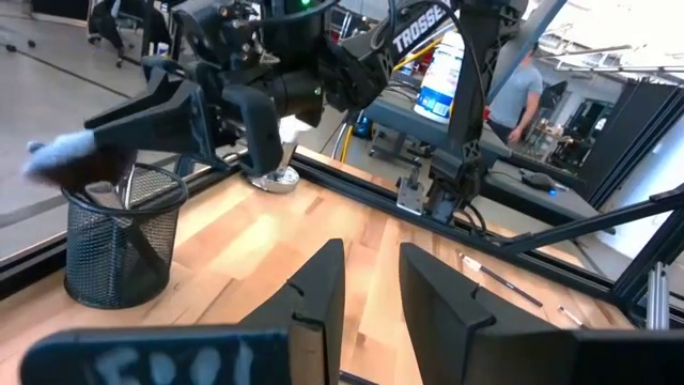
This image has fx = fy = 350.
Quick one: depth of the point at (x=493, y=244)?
62.7 centimetres.
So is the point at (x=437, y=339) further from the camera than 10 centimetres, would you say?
No.
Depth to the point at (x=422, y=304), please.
8.2 centimetres.
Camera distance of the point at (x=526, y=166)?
114.4 centimetres.
